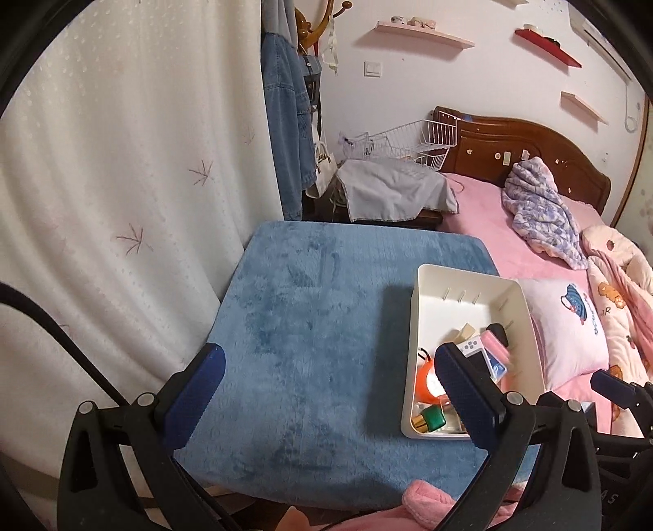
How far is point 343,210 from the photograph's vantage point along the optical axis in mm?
1085

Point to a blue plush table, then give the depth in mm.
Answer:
(310, 318), 485 mm

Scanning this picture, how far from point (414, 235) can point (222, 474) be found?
0.702 meters

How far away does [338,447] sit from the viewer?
0.316 meters

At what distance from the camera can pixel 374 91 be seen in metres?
1.063

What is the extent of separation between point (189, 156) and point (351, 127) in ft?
3.590

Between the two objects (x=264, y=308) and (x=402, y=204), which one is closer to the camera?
(x=264, y=308)

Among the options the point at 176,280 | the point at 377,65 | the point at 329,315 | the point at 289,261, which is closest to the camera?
the point at 176,280

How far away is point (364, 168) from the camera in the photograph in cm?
108.7

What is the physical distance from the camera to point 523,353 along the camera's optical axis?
35.1cm

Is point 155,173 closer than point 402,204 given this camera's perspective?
Yes

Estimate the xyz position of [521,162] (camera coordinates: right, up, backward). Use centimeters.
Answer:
(112.0, 63.9, -101.9)

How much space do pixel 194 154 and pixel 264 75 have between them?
0.441 m

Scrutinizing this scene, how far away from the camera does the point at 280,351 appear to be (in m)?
0.434

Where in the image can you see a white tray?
(412,326)

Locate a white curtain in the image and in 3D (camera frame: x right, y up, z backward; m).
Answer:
(122,184), at (-0.277, 0.121, -0.239)

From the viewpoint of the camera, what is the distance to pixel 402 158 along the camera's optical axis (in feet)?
4.120

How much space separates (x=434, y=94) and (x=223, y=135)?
116.4 centimetres

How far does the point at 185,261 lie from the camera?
0.381 meters

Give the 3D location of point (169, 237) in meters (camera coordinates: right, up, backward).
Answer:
(-0.250, 0.056, -0.339)
